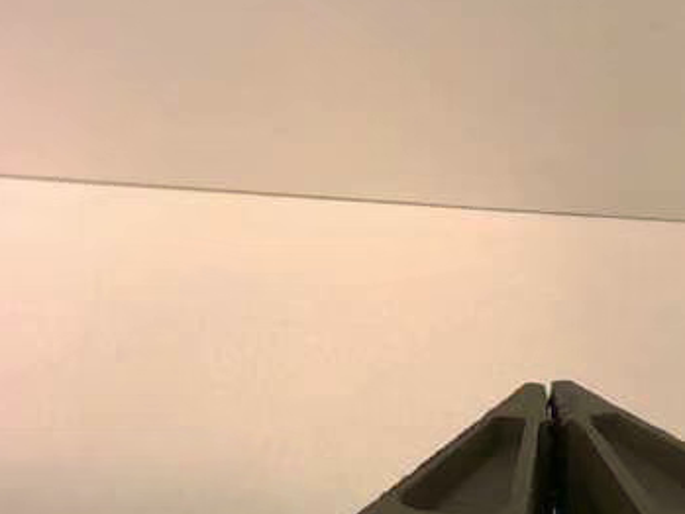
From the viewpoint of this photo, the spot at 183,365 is 61.5 cm away.
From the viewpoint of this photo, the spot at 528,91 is 59.7 cm away.
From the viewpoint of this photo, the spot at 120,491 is 55.0 cm away.
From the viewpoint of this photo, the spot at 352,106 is 64.6 cm away.
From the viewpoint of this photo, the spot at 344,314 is 62.5 cm away.
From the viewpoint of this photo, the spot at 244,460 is 55.0 cm away.
